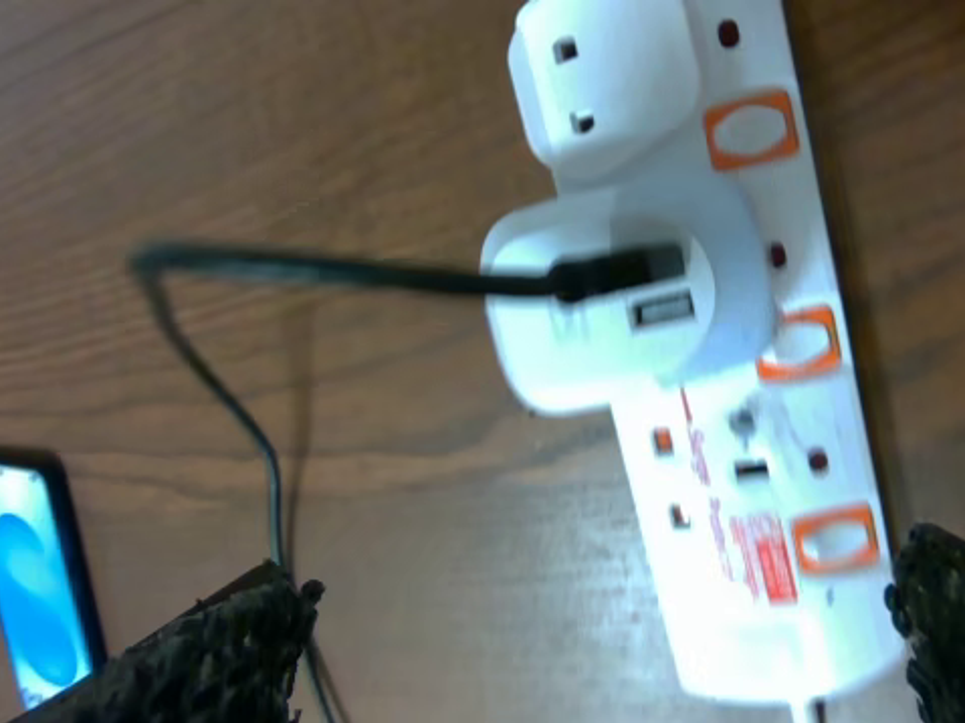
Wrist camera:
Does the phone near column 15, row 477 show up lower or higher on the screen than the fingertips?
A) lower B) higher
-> B
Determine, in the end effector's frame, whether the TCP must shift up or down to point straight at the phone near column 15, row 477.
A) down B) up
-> A
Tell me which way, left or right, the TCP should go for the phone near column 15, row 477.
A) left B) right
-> A
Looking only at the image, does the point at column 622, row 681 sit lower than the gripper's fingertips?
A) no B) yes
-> B
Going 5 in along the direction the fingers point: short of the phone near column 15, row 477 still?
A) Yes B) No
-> A
